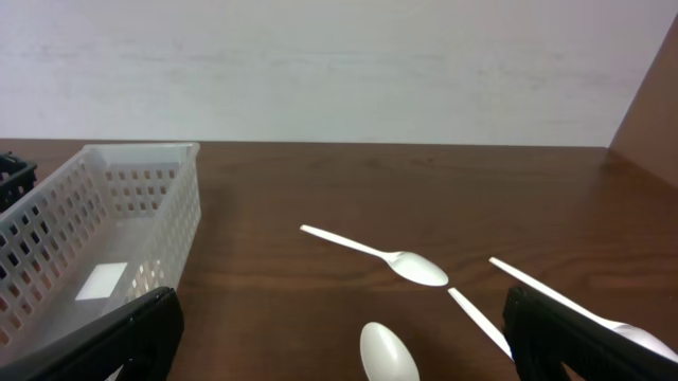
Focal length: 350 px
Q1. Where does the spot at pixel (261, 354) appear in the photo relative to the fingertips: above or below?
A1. below

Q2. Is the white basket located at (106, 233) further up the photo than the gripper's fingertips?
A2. yes

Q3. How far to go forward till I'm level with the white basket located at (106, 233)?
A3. 9.7 in

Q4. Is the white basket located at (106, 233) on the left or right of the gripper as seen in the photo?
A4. left

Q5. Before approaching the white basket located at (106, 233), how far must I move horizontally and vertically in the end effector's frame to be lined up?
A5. 10.0 in to the left, then 5.1 in down

